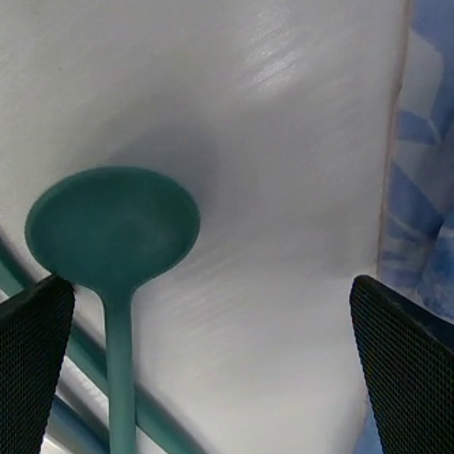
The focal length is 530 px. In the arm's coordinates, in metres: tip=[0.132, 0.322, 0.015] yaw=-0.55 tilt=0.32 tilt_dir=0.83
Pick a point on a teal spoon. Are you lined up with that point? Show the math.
Teal spoon: pixel (109, 227)
Going straight down, the gripper lands at: (207, 276)
Error right in the picture ≈ -0.024 m
Error up in the picture ≈ 0.022 m
Picture right, in the arm's axes = (cos(yaw), sin(yaw)) = (cos(-0.55), sin(-0.55)) = (0.853, -0.523)
Picture up, in the arm's axes = (-sin(yaw), cos(yaw)) = (0.523, 0.853)
Move = error right × picture right + error up × picture up = -0.024 × (0.853, -0.523) + 0.022 × (0.523, 0.853) = (-0.009, 0.031) m
New position = tip + move = (0.132, 0.322) + (-0.009, 0.031) = (0.123, 0.353) m
Length of the move = √((-0.009)² + 0.031²) = 0.032 m
Lined up (within 0.02 m)? 0.032 ≥ 0.02, so no
